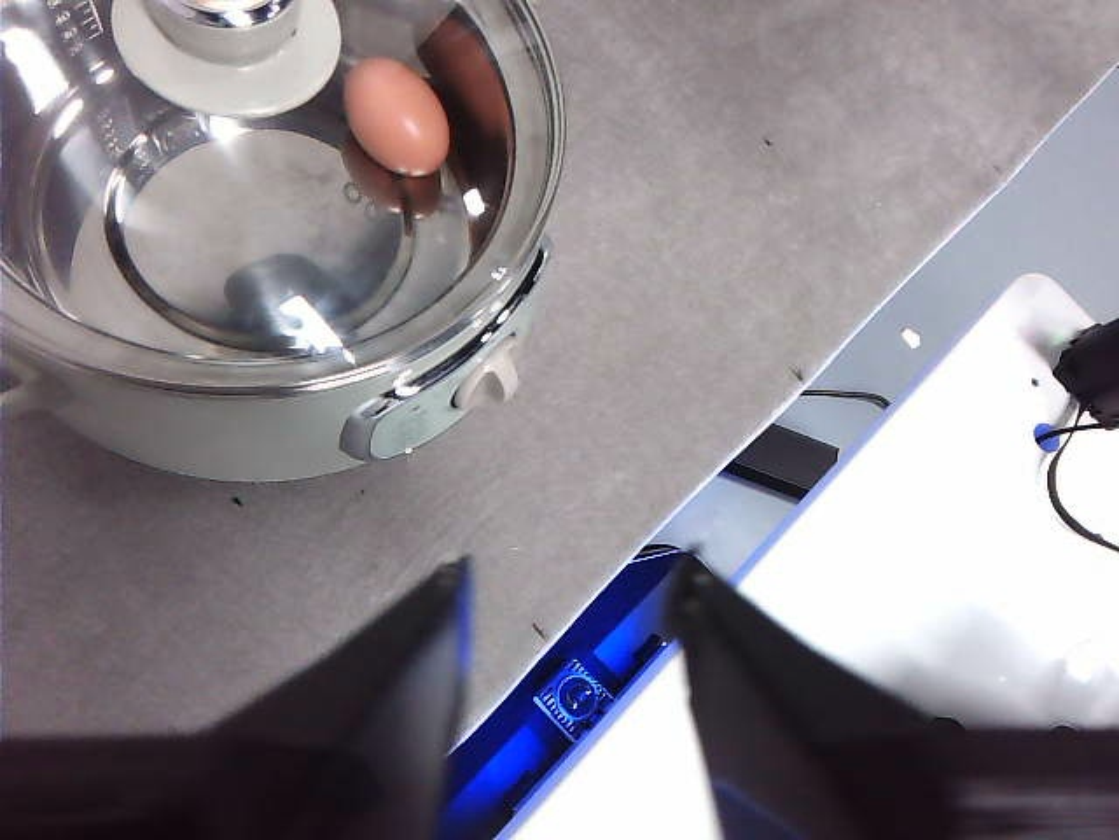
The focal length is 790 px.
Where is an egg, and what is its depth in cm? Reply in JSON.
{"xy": [394, 112], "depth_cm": 36.1}
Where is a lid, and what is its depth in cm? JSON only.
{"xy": [193, 249], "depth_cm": 37.0}
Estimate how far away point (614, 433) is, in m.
0.441
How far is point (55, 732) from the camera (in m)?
0.334
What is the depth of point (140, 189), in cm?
37.0
